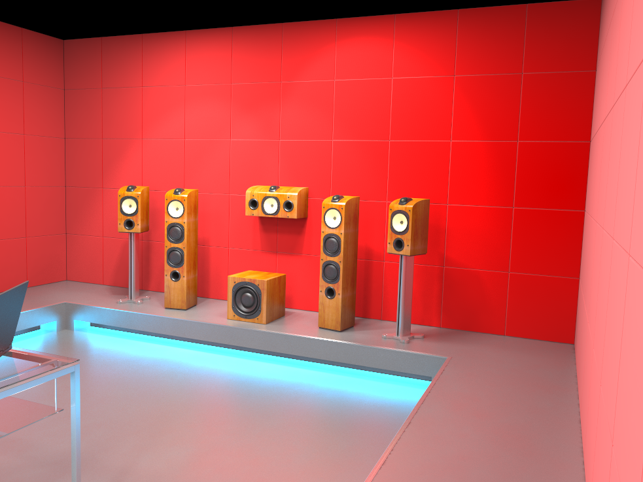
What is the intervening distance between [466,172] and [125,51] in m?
3.51

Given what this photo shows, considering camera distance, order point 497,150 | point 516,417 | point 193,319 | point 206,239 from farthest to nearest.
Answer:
point 206,239 → point 193,319 → point 497,150 → point 516,417

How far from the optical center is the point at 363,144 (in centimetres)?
483

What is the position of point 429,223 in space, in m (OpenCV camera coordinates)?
(0.87, -0.14, 4.67)

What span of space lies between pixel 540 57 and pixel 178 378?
11.4 feet

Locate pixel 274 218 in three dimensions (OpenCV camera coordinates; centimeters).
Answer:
(-42, -21, 520)

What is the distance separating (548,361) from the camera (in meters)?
3.88

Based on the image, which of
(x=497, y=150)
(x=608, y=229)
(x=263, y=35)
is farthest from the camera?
(x=263, y=35)

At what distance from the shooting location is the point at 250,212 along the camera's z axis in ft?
16.5

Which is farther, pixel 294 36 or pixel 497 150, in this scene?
pixel 294 36

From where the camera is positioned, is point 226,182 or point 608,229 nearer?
point 608,229

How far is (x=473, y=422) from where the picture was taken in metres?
2.86

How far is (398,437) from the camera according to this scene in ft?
8.70

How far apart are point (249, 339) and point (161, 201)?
6.28 feet

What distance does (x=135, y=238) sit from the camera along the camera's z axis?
5217 mm

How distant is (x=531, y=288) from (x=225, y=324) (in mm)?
2383

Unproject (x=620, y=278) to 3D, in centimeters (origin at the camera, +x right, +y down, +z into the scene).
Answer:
(84, 11, 163)

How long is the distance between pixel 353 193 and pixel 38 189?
3227mm

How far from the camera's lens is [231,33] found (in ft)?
17.1

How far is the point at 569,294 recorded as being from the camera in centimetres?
432

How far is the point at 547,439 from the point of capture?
106 inches

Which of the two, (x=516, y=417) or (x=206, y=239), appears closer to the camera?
(x=516, y=417)

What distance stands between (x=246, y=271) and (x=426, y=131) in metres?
1.90
